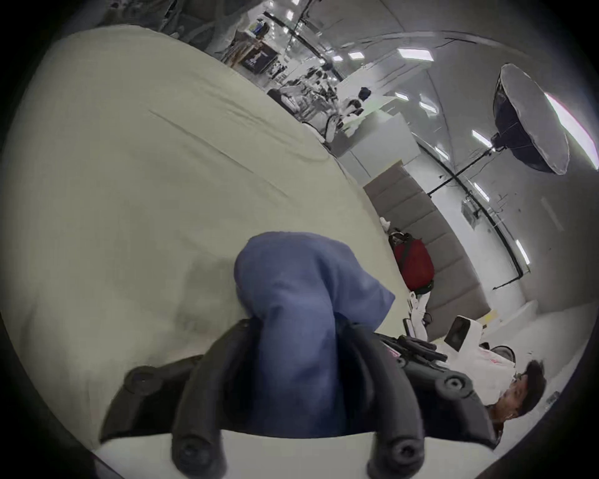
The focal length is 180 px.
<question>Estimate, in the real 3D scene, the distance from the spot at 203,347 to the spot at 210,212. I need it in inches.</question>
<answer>6.1 in or so.</answer>
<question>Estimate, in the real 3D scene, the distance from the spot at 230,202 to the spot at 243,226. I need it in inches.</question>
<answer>1.6 in or so.</answer>
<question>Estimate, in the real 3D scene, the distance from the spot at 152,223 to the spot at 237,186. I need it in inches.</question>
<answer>6.0 in or so.</answer>
